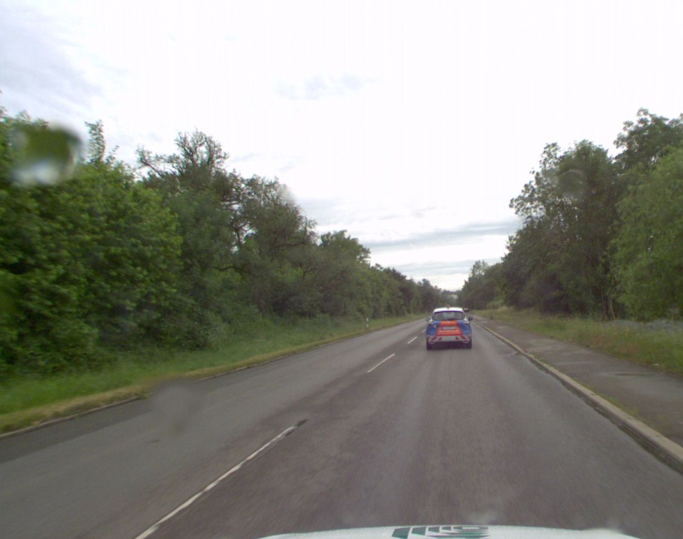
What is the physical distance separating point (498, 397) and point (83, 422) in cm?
662

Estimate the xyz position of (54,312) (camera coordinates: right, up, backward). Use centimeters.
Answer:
(-730, -118, -1674)

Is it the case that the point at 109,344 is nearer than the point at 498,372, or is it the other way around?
the point at 498,372

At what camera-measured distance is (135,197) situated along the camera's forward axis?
21.4 meters

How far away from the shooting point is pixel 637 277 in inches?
605

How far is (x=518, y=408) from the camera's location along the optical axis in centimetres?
823

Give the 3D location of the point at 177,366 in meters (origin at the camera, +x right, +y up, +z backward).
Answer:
(-4.81, -2.96, -18.82)

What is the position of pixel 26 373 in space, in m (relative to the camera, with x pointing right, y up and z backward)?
(-7.28, -2.49, -15.15)

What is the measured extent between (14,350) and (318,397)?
8.54 meters

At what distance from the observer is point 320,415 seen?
855 cm

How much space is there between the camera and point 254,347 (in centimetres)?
2550

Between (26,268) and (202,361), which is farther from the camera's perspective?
(202,361)

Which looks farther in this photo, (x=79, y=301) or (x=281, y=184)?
(x=281, y=184)

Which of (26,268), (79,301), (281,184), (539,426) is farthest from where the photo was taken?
(281,184)

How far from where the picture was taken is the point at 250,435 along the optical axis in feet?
24.0

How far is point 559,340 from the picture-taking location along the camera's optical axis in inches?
817

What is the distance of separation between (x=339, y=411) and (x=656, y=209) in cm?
1208

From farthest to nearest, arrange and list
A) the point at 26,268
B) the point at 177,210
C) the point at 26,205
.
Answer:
the point at 177,210 → the point at 26,268 → the point at 26,205

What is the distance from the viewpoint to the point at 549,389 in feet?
32.6

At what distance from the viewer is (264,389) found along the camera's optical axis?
40.2 feet

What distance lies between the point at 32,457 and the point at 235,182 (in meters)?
23.0

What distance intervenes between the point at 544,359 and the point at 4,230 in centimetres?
1343

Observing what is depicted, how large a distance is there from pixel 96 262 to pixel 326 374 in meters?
8.69
